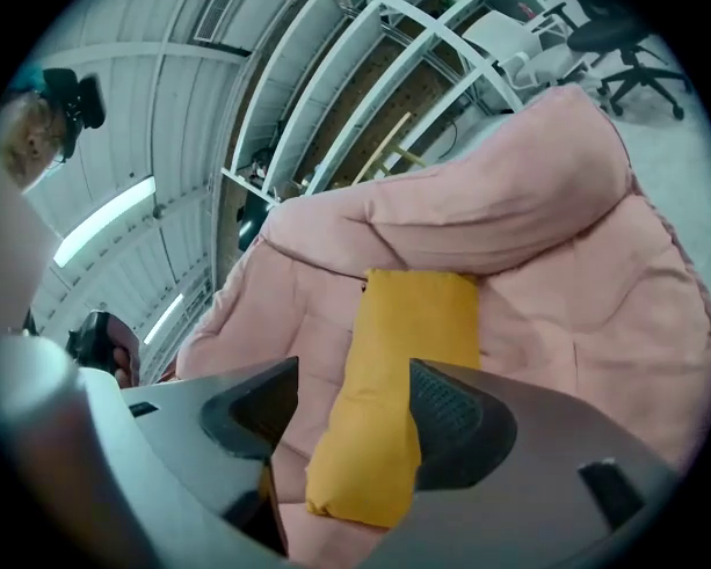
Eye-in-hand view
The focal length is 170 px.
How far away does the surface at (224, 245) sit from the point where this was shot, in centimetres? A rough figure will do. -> 332
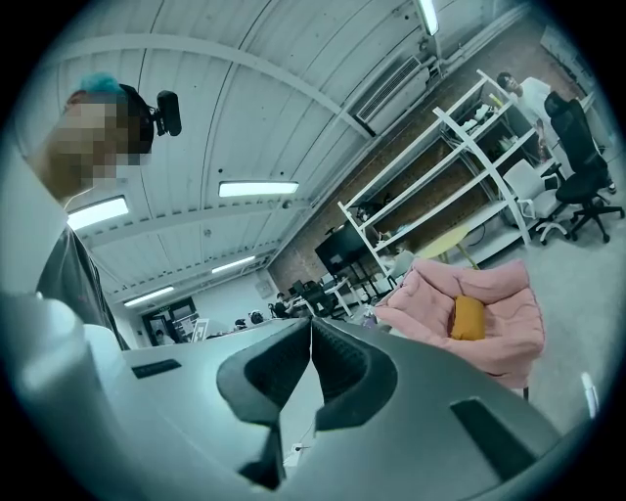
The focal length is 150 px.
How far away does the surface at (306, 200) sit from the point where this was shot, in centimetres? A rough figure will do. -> 387
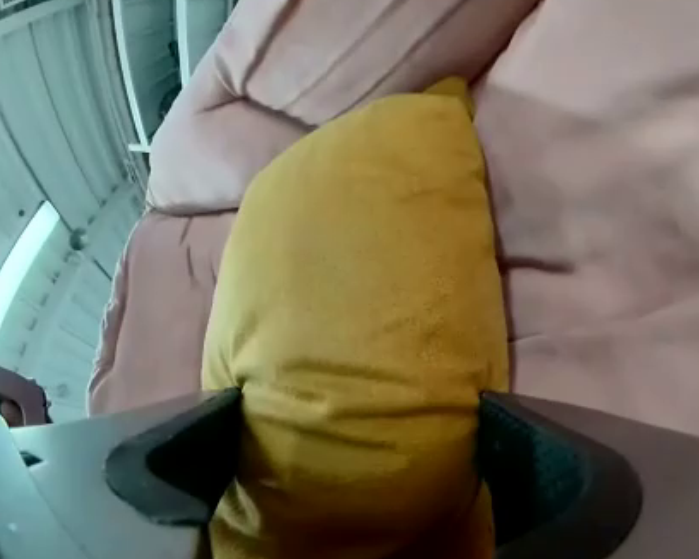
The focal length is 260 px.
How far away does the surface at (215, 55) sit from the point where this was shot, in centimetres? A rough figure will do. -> 21
